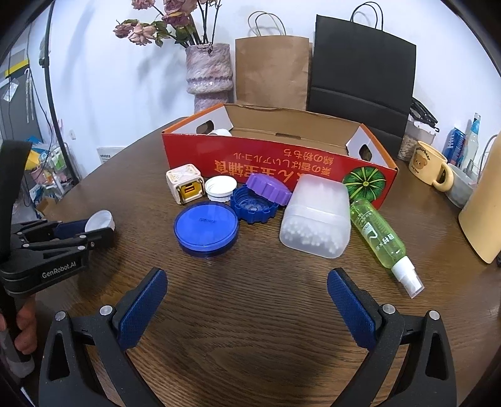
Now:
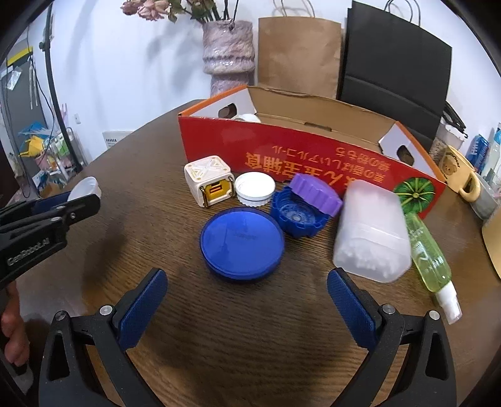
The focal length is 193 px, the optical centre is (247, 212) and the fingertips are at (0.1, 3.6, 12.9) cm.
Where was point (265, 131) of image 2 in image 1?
[232, 143]
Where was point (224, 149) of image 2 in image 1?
[198, 158]
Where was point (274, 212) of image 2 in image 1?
[231, 203]
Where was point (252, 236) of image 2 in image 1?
[212, 220]
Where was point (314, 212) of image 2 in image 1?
[268, 203]
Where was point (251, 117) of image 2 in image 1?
[223, 132]
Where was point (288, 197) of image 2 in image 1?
[247, 193]
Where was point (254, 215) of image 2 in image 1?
[217, 206]
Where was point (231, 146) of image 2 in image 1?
[204, 156]
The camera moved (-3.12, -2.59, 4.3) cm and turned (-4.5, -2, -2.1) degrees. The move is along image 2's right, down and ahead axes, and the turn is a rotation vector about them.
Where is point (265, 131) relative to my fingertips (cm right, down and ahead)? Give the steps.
In image 1: (232, 143)
Lens distortion: too large to triangulate
Depth by eye ≈ 17.3 cm
Right of the camera ≈ 1.8 cm
Down from the camera ≈ -7.7 cm
Offset = (right, down, depth) - fingertips = (1.8, -7.7, 17.3) - (0.1, 3.6, 12.9) = (1.7, -11.3, 4.4) cm
Between the fingers? no
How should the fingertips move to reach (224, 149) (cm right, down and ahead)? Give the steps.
In image 1: (198, 158)
Lens distortion: too large to triangulate
Depth by eye ≈ 20.8 cm
Right of the camera ≈ -2.6 cm
Down from the camera ≈ -7.1 cm
Offset = (right, down, depth) - fingertips = (-2.6, -7.1, 20.8) - (0.1, 3.6, 12.9) = (-2.7, -10.7, 7.9) cm
Between the fingers? no
